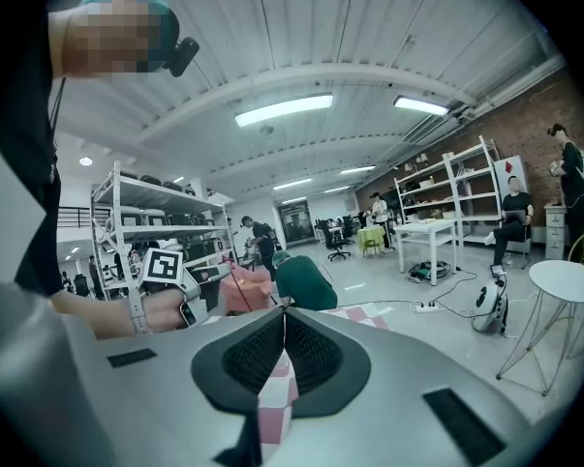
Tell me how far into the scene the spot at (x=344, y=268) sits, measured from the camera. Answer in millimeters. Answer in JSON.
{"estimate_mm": 3262}
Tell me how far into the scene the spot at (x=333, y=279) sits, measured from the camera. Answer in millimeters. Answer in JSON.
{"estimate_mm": 2823}
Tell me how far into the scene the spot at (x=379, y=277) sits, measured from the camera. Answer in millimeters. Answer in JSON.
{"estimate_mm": 2319}
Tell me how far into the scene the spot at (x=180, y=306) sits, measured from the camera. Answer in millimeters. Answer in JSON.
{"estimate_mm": 204}
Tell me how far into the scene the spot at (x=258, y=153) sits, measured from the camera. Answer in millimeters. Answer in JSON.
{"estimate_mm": 3048}
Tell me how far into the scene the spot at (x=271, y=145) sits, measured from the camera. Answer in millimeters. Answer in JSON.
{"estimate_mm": 2875}
